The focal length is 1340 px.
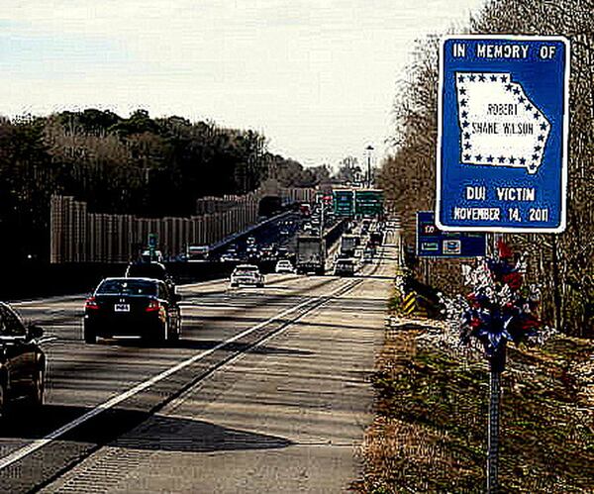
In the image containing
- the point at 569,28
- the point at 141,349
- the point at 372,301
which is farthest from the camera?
the point at 372,301

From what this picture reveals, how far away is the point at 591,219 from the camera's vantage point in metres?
40.2

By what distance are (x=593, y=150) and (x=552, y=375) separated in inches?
335

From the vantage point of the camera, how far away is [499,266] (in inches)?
352

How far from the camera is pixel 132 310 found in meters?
27.8

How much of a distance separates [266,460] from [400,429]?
328cm

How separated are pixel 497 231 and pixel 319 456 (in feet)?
20.5

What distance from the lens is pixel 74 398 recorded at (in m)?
18.6

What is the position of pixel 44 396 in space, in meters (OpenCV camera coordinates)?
(-3.49, 2.06, 18.50)

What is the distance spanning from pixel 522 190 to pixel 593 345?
34.9 metres

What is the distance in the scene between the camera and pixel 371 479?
12.8m

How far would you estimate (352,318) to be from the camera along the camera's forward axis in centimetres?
4559

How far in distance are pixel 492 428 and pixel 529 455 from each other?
8.64 metres

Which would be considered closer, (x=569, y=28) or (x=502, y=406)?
(x=502, y=406)

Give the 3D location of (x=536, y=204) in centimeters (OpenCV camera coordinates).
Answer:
(150, -27, 842)

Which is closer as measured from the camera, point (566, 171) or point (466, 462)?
point (566, 171)

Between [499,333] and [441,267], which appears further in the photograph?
[441,267]

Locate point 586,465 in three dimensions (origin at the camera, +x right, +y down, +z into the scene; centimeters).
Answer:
(386, 291, 1788)

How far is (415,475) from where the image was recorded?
13164mm

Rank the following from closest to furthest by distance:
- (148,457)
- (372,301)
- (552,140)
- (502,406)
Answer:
(552,140), (148,457), (502,406), (372,301)

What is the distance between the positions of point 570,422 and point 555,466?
630 cm

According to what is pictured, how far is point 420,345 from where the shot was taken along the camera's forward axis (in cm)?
3328

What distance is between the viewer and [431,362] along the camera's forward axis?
28922 mm
